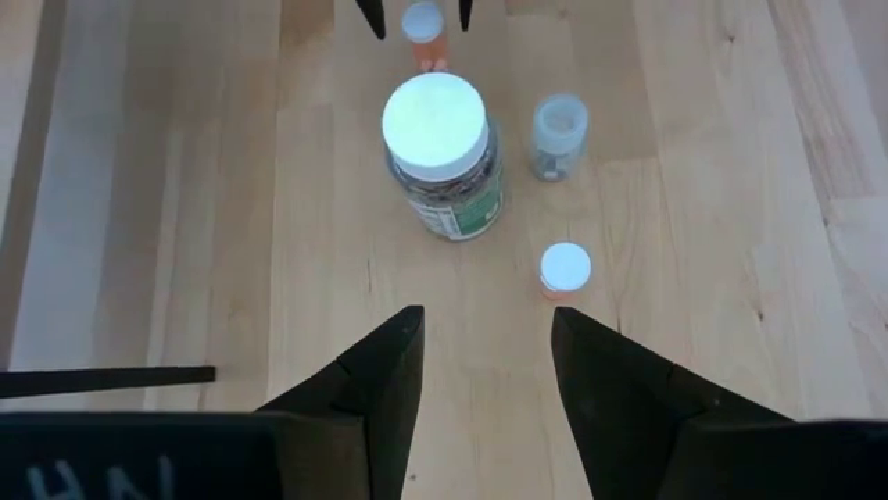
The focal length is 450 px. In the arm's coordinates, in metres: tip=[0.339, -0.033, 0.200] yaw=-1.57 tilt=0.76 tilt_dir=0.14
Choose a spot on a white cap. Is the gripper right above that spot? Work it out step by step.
White cap: at (436, 131)
Going straight down, the gripper lands at: (505, 402)
Error right in the image ≈ -0.023 m
Error up in the image ≈ 0.109 m
Image right, in the arm's axes = (cos(yaw), sin(yaw)) = (cos(-1.57), sin(-1.57)) = (0.001, -1.000)
Image up, in the arm's axes = (-sin(yaw), cos(yaw)) = (1.000, 0.001)
Move = error right × image right + error up × image up = -0.023 × (0.001, -1.000) + 0.109 × (1.000, 0.001) = (0.109, 0.023) m
Goal = tip + move = (0.339, -0.033) + (0.109, 0.023) = (0.448, -0.010) m
Length of the move = √(0.109² + 0.023²) = 0.111 m
Lined up (within 0.02 m)? 0.111 ≥ 0.02, so no
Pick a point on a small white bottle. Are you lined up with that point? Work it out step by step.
Small white bottle: at (562, 113)
Going straight down, the gripper lands at: (505, 402)
Error right in the image ≈ 0.044 m
Error up in the image ≈ 0.154 m
Image right, in the arm's axes = (cos(yaw), sin(yaw)) = (cos(-1.57), sin(-1.57)) = (0.001, -1.000)
Image up, in the arm's axes = (-sin(yaw), cos(yaw)) = (1.000, 0.001)
Move = error right × image right + error up × image up = 0.044 × (0.001, -1.000) + 0.154 × (1.000, 0.001) = (0.154, -0.044) m
Goal = tip + move = (0.339, -0.033) + (0.154, -0.044) = (0.493, -0.077) m
Length of the move = √(0.154² + (-0.044)²) = 0.160 m
Lined up (within 0.02 m)? 0.160 ≥ 0.02, so no
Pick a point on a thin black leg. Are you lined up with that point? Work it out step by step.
Thin black leg: at (22, 384)
Going straight down, the gripper lands at: (505, 402)
Error right in the image ≈ -0.198 m
Error up in the image ≈ -0.002 m
Image right, in the arm's axes = (cos(yaw), sin(yaw)) = (cos(-1.57), sin(-1.57)) = (0.001, -1.000)
Image up, in the arm's axes = (-sin(yaw), cos(yaw)) = (1.000, 0.001)
Move = error right × image right + error up × image up = -0.198 × (0.001, -1.000) + (-0.002) × (1.000, 0.001) = (-0.002, 0.198) m
Goal = tip + move = (0.339, -0.033) + (-0.002, 0.198) = (0.337, 0.165) m
Length of the move = √((-0.002)² + 0.198²) = 0.198 m
Lined up (within 0.02 m)? 0.198 ≥ 0.02, so no
